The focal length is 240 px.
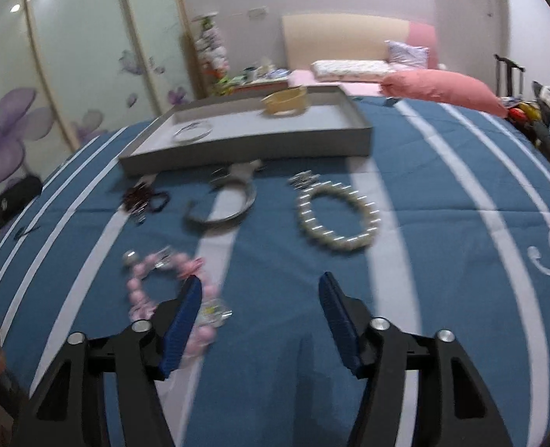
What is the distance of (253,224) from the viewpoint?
194mm

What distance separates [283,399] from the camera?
10.1cm

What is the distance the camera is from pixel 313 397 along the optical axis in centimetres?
10.0

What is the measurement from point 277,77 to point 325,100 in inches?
65.72

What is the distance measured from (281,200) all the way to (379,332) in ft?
0.510

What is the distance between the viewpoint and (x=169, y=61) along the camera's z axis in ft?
4.740

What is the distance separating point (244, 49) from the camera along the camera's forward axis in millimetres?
1768

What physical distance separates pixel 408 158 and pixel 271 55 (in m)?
2.147

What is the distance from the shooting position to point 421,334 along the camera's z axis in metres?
0.112

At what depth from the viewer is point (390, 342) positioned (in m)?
0.064

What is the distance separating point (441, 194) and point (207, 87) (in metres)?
2.333

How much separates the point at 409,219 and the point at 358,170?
7.9cm

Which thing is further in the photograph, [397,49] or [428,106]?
[397,49]

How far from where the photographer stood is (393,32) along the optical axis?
4.653 ft

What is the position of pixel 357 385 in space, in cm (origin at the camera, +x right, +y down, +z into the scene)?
(4.5, 8.6, 10.1)

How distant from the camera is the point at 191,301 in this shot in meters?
0.097

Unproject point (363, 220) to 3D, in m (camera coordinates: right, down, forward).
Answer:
(0.070, -0.002, 0.182)

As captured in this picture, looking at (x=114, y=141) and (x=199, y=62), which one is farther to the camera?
(x=199, y=62)

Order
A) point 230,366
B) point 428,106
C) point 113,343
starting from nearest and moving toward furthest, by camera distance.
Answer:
point 113,343
point 230,366
point 428,106

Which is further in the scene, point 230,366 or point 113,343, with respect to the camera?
point 230,366

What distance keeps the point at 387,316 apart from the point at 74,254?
297 millimetres

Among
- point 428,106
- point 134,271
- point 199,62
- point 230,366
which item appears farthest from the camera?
point 199,62

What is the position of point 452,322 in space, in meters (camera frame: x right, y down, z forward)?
(0.114, 0.063, 0.111)
